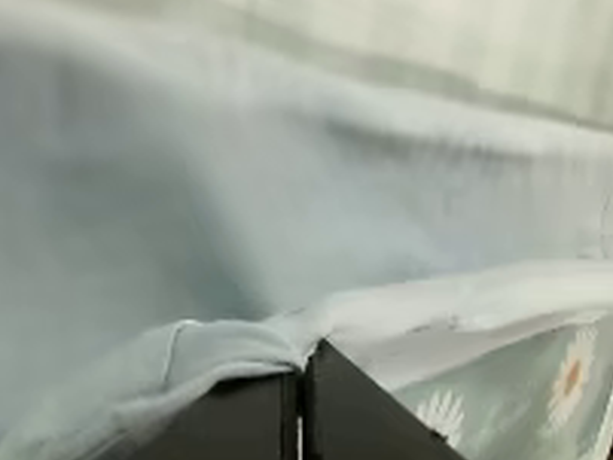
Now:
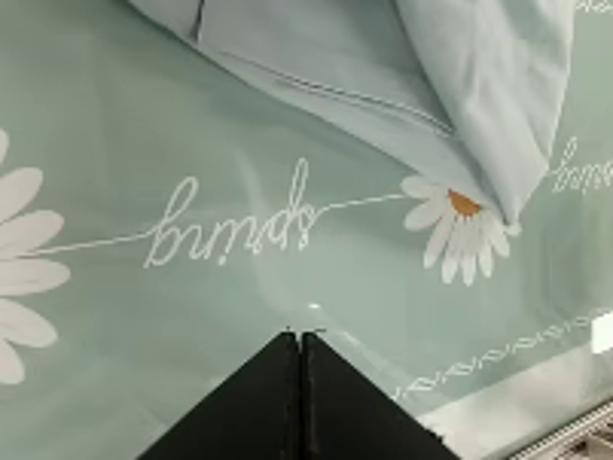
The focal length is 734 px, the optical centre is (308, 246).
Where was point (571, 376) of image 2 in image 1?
out of view
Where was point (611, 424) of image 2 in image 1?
out of view
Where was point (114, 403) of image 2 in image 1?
out of view
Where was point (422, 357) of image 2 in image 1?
out of view
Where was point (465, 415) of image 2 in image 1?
out of view
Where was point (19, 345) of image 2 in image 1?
out of view
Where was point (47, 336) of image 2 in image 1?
out of view
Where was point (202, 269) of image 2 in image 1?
out of view
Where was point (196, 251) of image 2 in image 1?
out of view
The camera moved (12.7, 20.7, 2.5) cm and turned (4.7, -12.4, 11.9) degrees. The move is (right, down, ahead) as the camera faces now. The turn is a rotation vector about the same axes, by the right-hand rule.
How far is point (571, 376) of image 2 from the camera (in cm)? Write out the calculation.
Same point in image 1: out of view, so can't triangulate
Depth by eye: about 54.4 cm
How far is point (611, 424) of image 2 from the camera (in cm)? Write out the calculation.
Same point in image 1: out of view, so can't triangulate
Depth by eye: about 57.0 cm
